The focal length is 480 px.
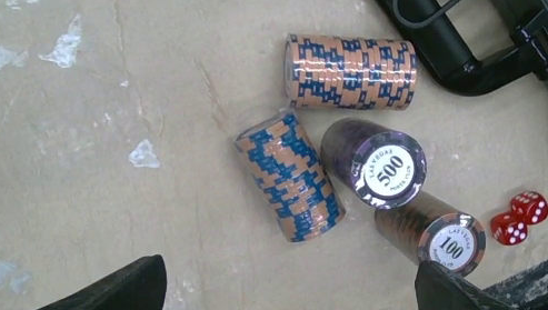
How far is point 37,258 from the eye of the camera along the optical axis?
291 millimetres

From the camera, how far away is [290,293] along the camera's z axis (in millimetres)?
313

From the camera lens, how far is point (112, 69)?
0.278 m

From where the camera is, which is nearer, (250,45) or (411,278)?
(250,45)

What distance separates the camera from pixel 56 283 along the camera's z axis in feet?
0.968

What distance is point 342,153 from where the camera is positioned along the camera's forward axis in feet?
0.829

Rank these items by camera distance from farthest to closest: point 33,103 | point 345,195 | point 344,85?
point 345,195 > point 33,103 > point 344,85

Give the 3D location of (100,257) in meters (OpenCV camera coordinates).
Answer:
(-0.104, 0.062, 0.295)

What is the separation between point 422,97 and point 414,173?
3.19 inches

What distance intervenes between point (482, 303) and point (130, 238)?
0.238 metres

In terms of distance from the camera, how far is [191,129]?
0.288 meters

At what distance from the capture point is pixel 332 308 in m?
0.319

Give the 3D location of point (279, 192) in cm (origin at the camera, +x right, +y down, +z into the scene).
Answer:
(0.4, 2.1, 26.2)

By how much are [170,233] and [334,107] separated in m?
0.126

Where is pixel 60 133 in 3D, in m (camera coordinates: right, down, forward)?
(-0.119, -0.011, 0.281)

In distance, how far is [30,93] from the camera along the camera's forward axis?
10.85 inches

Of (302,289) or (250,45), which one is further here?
(302,289)

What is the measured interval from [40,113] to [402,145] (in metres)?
0.198

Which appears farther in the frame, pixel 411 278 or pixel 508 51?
pixel 411 278

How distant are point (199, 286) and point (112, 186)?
0.269ft

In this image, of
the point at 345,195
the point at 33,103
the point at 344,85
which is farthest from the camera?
the point at 345,195

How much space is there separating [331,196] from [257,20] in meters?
0.109

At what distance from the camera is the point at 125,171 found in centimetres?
28.8
